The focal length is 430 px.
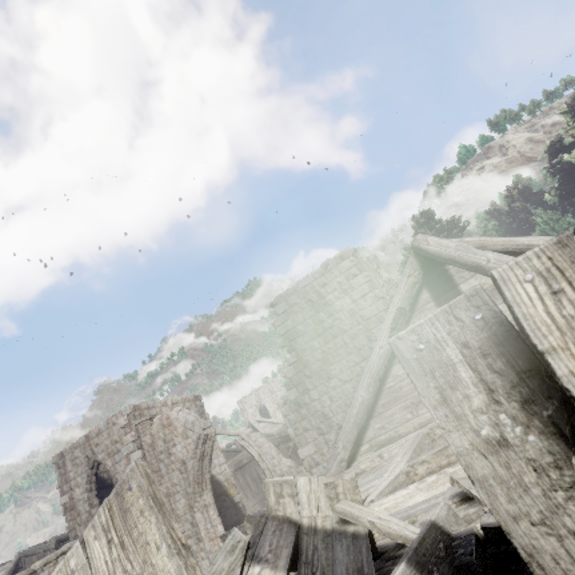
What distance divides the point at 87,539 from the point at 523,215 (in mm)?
61472

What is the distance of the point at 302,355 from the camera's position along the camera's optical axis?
1820 cm

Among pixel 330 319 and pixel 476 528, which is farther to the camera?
pixel 330 319

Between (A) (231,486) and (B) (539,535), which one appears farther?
(A) (231,486)

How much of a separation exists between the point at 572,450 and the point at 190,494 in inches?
829

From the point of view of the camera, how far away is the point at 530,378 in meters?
0.95

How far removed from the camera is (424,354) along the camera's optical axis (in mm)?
1081

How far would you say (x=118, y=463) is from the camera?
68.1 ft

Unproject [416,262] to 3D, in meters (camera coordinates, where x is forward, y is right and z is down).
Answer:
(9.20, 2.66, -0.57)

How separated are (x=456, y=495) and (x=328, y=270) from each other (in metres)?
15.0

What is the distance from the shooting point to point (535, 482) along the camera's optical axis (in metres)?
0.93

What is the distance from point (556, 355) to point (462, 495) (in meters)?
2.87

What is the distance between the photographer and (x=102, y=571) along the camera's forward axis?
3.81 ft

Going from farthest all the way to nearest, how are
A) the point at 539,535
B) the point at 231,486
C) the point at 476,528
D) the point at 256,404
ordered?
the point at 256,404
the point at 231,486
the point at 476,528
the point at 539,535

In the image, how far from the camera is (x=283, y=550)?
104 inches

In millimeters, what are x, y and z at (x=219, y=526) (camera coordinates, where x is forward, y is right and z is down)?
(18929, -2976, 9973)

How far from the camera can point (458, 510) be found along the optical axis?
310 centimetres

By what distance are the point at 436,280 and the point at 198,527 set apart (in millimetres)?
15870

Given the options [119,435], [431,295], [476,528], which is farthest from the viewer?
[119,435]

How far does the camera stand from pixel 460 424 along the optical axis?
3.35 feet

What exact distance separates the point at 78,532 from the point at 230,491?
7.67 metres

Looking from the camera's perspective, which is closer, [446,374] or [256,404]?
[446,374]

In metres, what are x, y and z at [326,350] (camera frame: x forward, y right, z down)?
(17.82, 1.48, 2.45)
